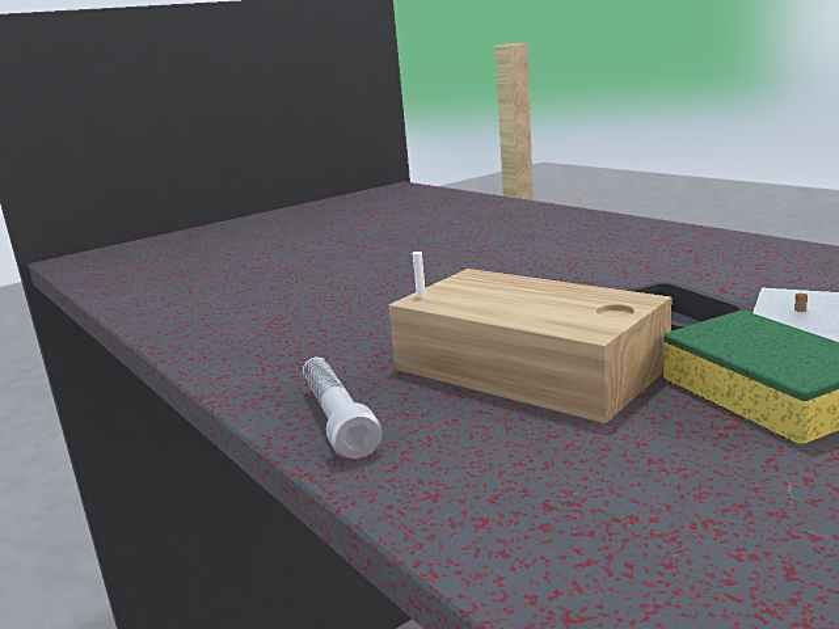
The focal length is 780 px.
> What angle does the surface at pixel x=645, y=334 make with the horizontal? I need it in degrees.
90°
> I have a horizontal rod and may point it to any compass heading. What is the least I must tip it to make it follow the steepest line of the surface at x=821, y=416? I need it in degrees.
90°
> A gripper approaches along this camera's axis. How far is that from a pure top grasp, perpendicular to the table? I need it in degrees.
70°
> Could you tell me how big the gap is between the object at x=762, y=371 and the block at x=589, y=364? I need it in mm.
4 mm
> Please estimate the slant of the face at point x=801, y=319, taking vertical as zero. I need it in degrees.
90°
